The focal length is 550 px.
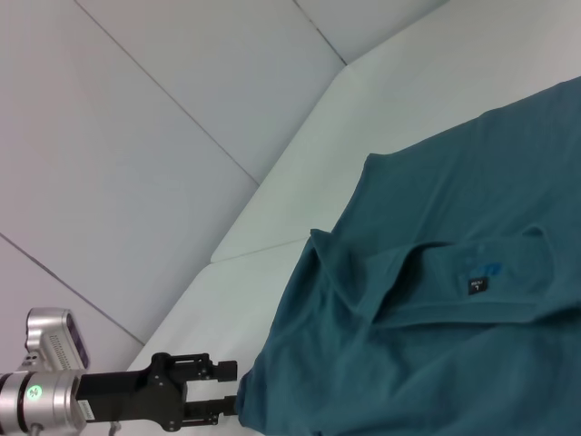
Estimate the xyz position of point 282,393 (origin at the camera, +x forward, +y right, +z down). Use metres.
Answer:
(0.515, -0.012, 0.162)

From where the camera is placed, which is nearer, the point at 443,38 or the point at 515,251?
the point at 515,251

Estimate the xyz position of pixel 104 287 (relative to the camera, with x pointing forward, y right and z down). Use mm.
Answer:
(928, -320, 113)

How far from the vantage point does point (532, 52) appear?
2.130 feet

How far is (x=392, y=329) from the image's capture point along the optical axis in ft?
1.514

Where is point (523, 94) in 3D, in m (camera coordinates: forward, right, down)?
(0.594, 0.243, -0.134)

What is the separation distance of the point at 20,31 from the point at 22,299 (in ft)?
1.380

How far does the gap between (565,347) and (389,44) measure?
916 millimetres

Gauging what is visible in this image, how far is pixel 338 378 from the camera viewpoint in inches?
18.61

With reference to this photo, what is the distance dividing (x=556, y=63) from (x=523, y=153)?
0.474 feet

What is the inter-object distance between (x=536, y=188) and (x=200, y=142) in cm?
71.5

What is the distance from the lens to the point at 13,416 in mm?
482

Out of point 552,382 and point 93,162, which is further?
point 93,162

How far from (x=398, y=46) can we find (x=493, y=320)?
2.664 ft

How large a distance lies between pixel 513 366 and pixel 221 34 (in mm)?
903

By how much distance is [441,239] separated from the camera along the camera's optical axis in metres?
0.512

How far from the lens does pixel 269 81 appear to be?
3.755ft

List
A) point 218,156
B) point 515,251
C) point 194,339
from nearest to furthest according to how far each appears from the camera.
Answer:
point 515,251
point 194,339
point 218,156

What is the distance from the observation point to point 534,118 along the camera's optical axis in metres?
0.542

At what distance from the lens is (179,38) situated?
1.030 meters

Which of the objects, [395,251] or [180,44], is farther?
[180,44]

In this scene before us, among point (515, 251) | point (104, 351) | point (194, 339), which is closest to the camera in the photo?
point (515, 251)

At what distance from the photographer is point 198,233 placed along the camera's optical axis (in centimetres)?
103.1
